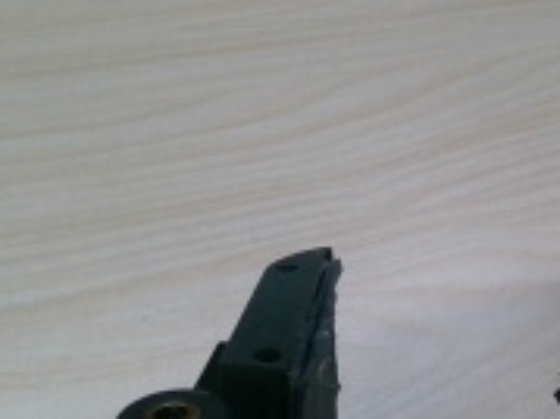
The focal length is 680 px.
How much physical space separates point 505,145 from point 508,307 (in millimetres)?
86

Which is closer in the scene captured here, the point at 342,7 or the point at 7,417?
the point at 7,417

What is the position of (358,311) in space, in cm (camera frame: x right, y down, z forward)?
(2.6, 3.3, 21.7)

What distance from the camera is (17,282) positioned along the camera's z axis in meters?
0.222

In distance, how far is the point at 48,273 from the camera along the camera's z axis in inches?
8.84

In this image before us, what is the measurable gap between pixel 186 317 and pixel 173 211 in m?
0.045

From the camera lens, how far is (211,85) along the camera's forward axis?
11.60 inches

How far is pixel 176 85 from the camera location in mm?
293

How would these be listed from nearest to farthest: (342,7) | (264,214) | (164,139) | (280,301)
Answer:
(280,301) < (264,214) < (164,139) < (342,7)

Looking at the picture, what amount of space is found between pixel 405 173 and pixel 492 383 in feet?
0.310

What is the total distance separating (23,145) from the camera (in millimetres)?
265

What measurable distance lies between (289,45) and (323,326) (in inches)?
9.63

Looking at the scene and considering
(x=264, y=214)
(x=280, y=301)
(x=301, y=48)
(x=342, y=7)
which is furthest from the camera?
(x=342, y=7)

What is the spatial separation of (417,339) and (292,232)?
59 millimetres

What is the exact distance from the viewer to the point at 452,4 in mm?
354

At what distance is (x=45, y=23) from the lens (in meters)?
0.319

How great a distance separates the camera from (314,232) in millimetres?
240

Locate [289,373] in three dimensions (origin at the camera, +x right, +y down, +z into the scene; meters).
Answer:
(0.001, 0.019, 0.076)

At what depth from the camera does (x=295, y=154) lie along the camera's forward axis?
0.878 ft

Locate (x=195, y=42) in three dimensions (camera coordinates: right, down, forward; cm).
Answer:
(-3.5, -7.3, 31.5)

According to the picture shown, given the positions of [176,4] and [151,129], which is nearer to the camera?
[151,129]

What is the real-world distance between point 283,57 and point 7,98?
0.111m

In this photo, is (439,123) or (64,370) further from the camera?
(439,123)
